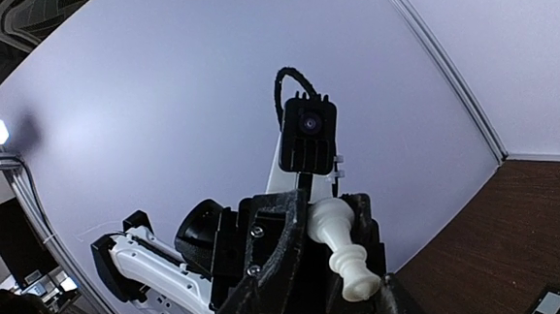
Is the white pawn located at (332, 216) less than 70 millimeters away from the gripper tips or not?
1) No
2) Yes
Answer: 2) Yes
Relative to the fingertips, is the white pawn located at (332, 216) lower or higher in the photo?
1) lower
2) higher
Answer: 2) higher
